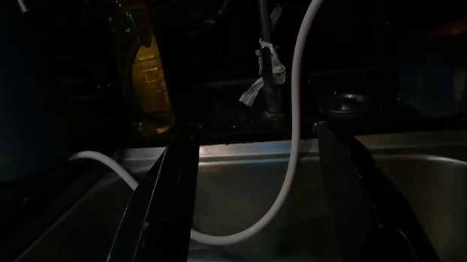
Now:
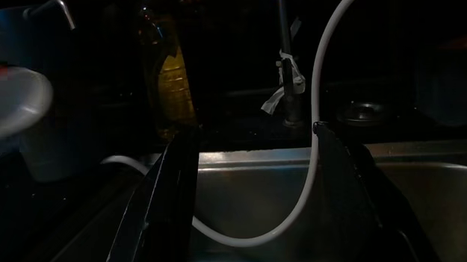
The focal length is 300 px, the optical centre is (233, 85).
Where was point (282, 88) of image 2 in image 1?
[261, 78]
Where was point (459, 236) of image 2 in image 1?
[439, 228]
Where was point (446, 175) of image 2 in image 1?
[428, 167]
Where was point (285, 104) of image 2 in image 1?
[265, 96]
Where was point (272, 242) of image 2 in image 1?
[252, 239]
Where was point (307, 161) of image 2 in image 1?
[288, 154]
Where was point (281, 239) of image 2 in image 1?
[261, 235]
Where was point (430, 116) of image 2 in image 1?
[412, 106]
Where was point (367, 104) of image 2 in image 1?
[349, 95]
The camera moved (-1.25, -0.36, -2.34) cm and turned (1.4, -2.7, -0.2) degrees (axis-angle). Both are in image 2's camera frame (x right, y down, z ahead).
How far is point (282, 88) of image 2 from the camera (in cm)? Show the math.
In image 1: (261, 78)
Lens distortion: small
Corrected for the turn = (261, 78) rotated by (-1.4, 2.7, 0.2) degrees = (275, 85)
Disparity in x = 275 - 282 = -7 px, too small to triangulate
Estimated depth ~ 42.4 cm
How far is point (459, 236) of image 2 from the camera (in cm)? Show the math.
In image 1: (439, 228)
Lens distortion: small
Corrected for the turn = (439, 228) rotated by (-1.4, 2.7, 0.2) degrees = (463, 243)
Disparity in y = 243 - 236 = 7 px, too small to triangulate
Estimated depth ~ 36.3 cm
